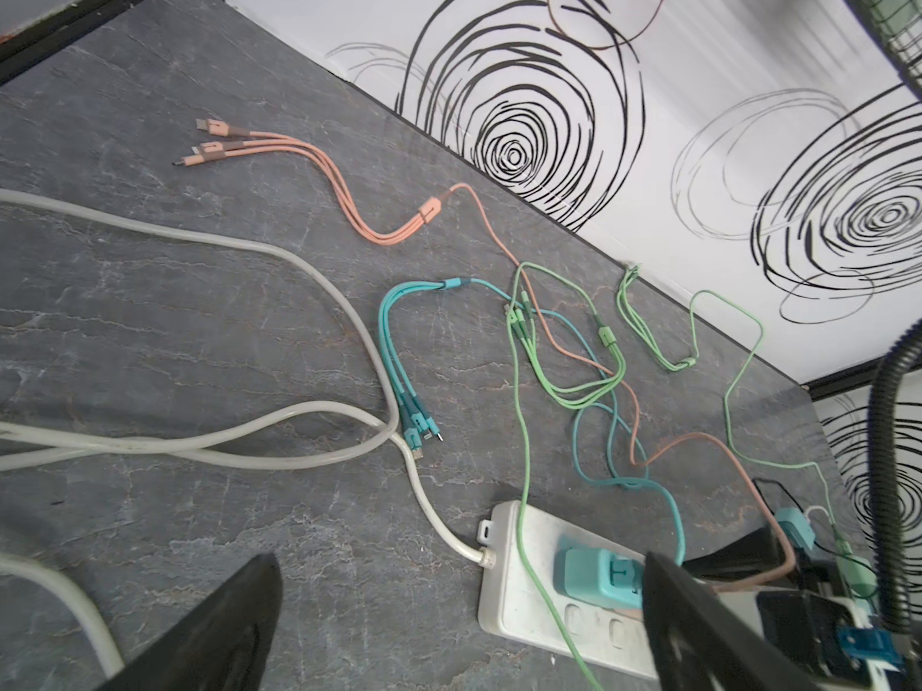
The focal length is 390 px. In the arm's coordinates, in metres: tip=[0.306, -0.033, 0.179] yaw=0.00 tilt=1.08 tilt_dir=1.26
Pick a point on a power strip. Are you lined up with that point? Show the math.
Power strip: pixel (513, 614)
Going straight down, the gripper lands at: (305, 586)
Offset right in the picture ≈ 0.124 m
Offset up in the picture ≈ -0.016 m
Picture right, in the arm's axes = (cos(yaw), sin(yaw)) = (cos(0.00), sin(0.00)) = (1.000, 0.000)
Picture up, in the arm's axes = (-sin(yaw), cos(yaw)) = (0.000, 1.000)
Move = offset right × picture right + offset up × picture up = 0.124 × (1.000, 0.000) + (-0.016) × (0.000, 1.000) = (0.124, -0.016) m
New position = tip + move = (0.306, -0.033) + (0.124, -0.016) = (0.430, -0.049) m
Length of the move = √(0.124² + (-0.016)²) = 0.125 m
Lined up (within 0.02 m)? 0.125 ≥ 0.02, so no
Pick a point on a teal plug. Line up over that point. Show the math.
Teal plug: pixel (598, 578)
Going straight down, the gripper lands at: (305, 586)
Offset right in the picture ≈ 0.159 m
Offset up in the picture ≈ 0.002 m
Picture right, in the arm's axes = (cos(yaw), sin(yaw)) = (cos(0.00), sin(0.00)) = (1.000, 0.000)
Picture up, in the arm's axes = (-sin(yaw), cos(yaw)) = (0.000, 1.000)
Move = offset right × picture right + offset up × picture up = 0.159 × (1.000, 0.000) + 0.002 × (0.000, 1.000) = (0.159, 0.002) m
New position = tip + move = (0.306, -0.033) + (0.159, 0.002) = (0.465, -0.031) m
Length of the move = √(0.159² + 0.002²) = 0.159 m
Lined up before the move (within 0.02 m)? 0.159 ≥ 0.02, so no
